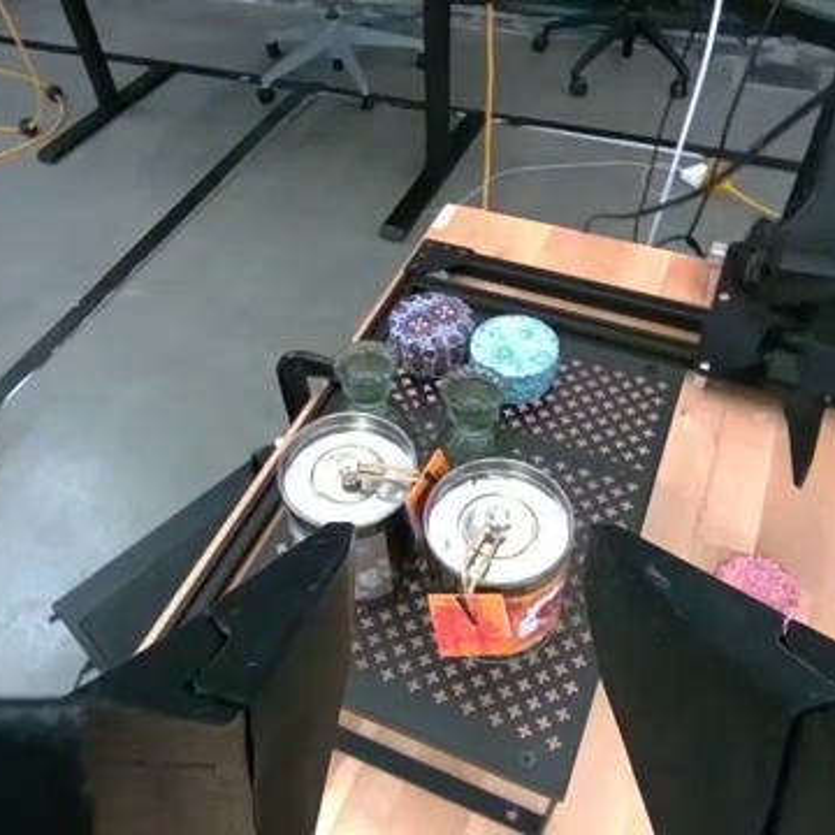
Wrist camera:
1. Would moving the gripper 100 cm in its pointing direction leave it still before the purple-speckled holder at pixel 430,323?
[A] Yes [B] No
[B]
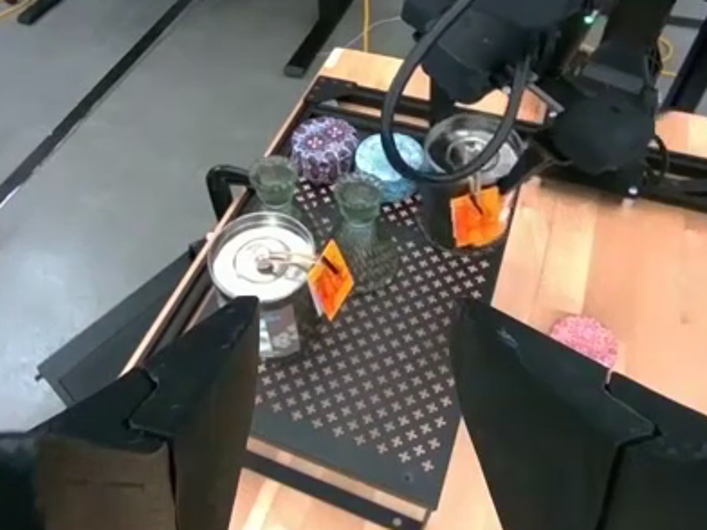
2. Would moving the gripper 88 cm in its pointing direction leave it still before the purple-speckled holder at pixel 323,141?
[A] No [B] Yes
[A]
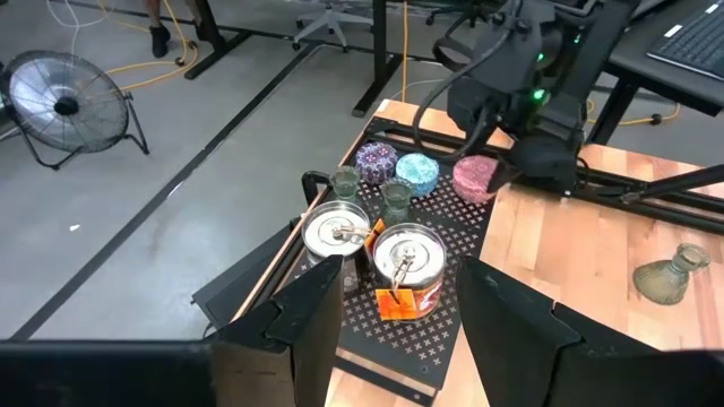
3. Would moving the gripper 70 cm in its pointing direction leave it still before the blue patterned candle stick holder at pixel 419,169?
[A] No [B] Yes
[A]
